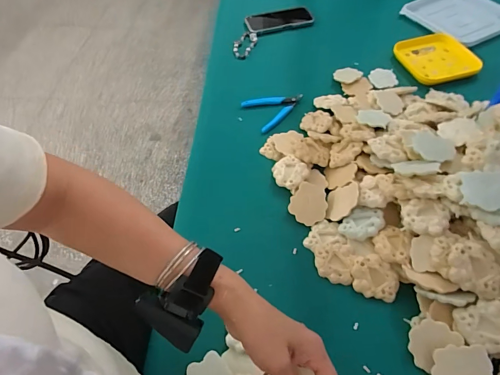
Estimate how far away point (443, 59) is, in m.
0.760
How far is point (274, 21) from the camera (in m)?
0.900
